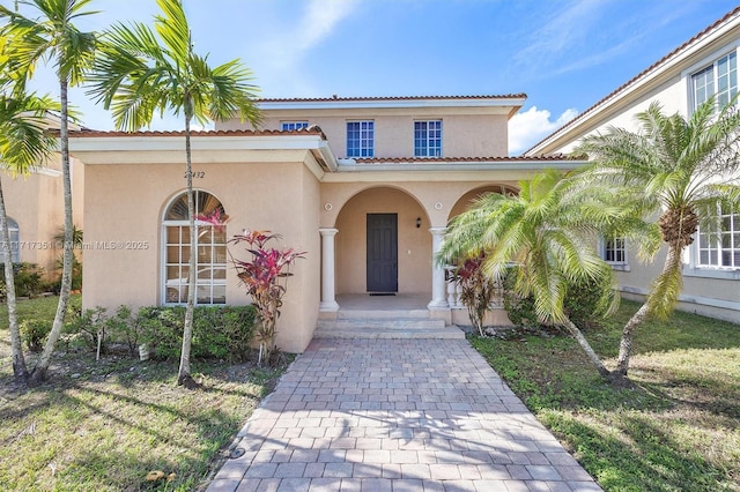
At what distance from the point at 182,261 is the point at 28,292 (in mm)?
11313

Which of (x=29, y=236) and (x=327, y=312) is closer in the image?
(x=327, y=312)

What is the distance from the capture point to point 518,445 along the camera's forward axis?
3.82m

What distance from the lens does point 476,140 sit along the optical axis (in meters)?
13.4

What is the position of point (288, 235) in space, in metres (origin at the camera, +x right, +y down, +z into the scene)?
(-1.73, -0.23, 7.03)

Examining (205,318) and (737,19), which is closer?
(205,318)

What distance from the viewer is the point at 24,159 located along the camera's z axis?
20.5 feet

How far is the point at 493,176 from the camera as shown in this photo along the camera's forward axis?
9.02 metres

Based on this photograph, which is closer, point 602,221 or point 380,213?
point 602,221

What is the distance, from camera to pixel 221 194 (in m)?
7.11

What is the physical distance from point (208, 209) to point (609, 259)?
15764mm

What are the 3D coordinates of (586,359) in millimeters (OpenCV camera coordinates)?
(4315, 2267, 6586)

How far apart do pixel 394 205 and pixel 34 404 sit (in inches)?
412

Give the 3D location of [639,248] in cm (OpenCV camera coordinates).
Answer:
(468, 5, 573)

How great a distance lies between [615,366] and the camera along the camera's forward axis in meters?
6.20

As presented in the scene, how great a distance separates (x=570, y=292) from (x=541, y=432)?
17.6ft

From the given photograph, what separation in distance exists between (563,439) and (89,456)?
538 centimetres

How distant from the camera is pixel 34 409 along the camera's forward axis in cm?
462

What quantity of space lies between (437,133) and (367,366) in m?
10.4

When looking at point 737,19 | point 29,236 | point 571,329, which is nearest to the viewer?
point 571,329

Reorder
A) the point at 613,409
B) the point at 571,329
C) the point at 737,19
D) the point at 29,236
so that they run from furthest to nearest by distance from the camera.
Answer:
1. the point at 29,236
2. the point at 737,19
3. the point at 571,329
4. the point at 613,409

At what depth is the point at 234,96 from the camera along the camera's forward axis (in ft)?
17.2

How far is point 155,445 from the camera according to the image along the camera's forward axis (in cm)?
382
